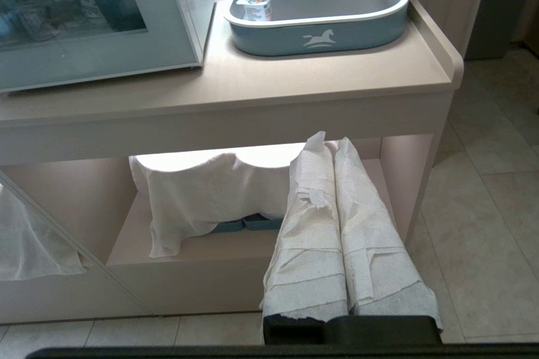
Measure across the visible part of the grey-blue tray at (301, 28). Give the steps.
Real size ≈ 31.3 cm
Edges: (231, 28), (405, 28)
Size in pixels = 405 - 231 = 174 px
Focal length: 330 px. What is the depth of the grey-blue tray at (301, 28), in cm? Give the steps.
Distance = focal length * real size / size in pixels = 330 * 31.3 / 174 = 59.4 cm
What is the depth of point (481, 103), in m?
1.785
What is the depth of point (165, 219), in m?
0.859
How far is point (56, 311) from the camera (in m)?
1.115
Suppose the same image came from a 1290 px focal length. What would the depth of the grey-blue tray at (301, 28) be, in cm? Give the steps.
Distance = focal length * real size / size in pixels = 1290 * 31.3 / 174 = 232.1 cm
